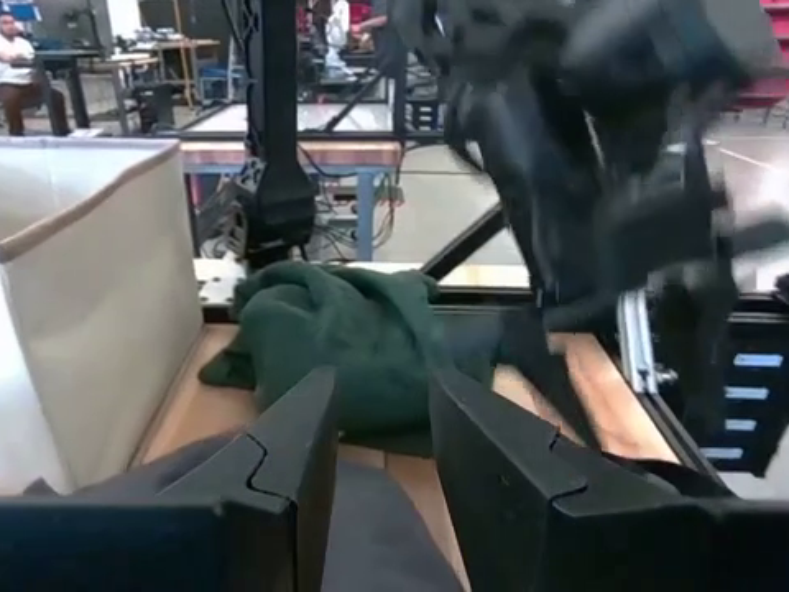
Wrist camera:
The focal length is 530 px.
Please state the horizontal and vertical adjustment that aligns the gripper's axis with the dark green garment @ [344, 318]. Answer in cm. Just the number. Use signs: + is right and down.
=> -1.0, 11.2
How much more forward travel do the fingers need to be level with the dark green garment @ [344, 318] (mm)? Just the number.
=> 322
